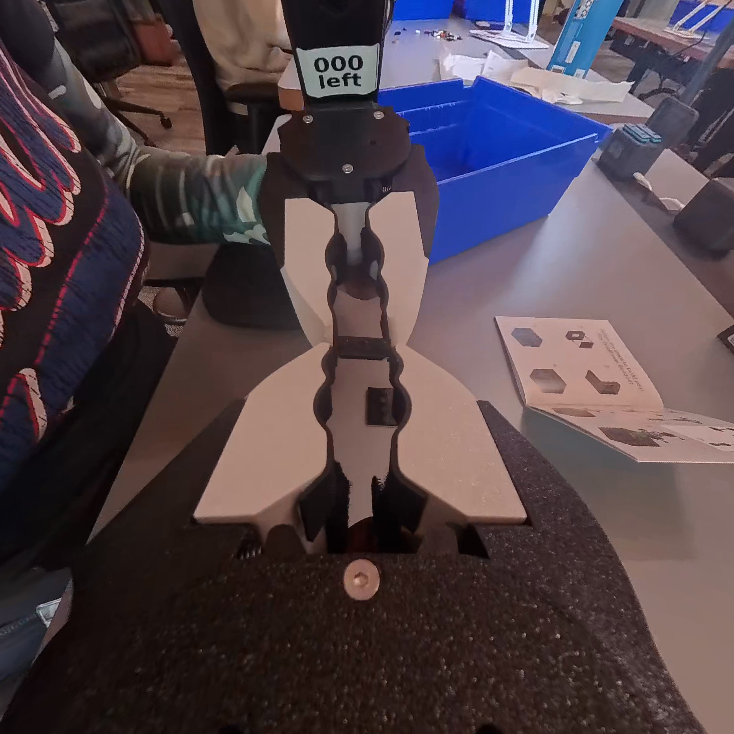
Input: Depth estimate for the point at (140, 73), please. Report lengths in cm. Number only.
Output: 287.2
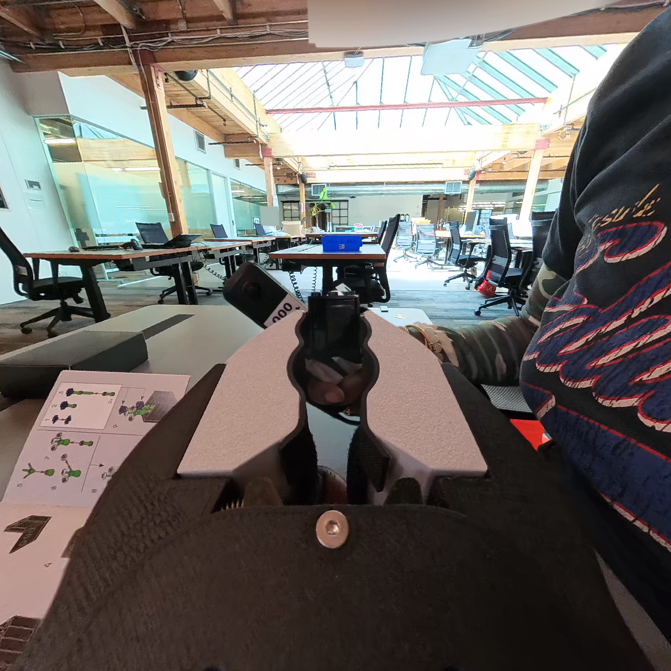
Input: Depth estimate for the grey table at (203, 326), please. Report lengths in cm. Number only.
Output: 61.5
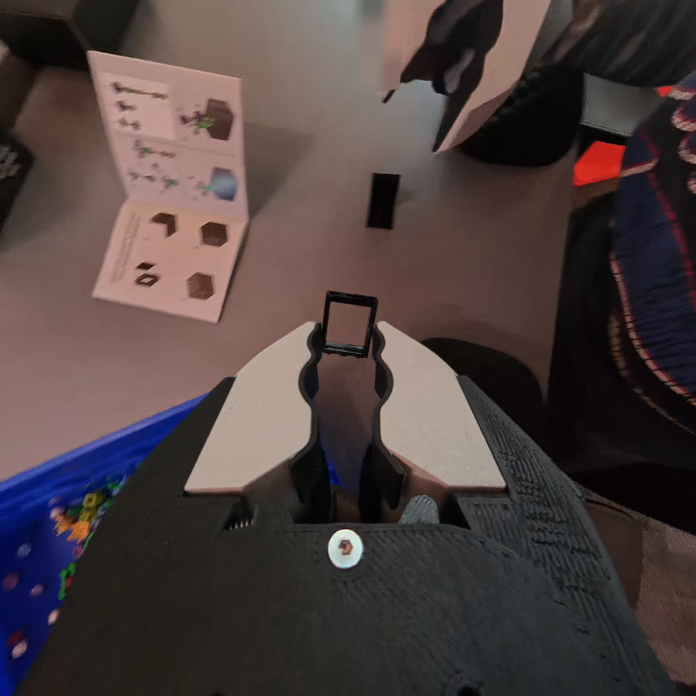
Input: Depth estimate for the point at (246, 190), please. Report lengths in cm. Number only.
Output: 28.6
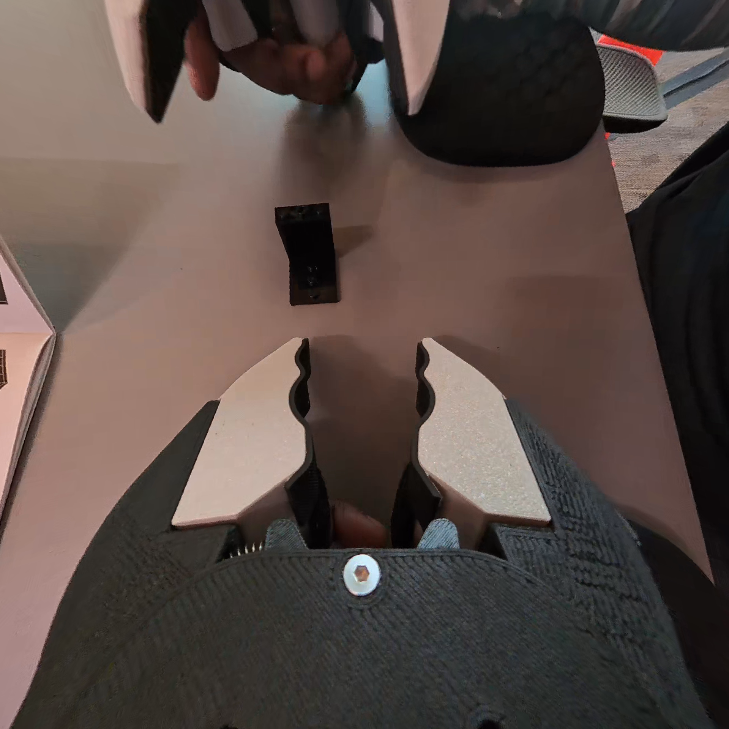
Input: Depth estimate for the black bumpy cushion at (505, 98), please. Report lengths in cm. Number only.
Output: 17.2
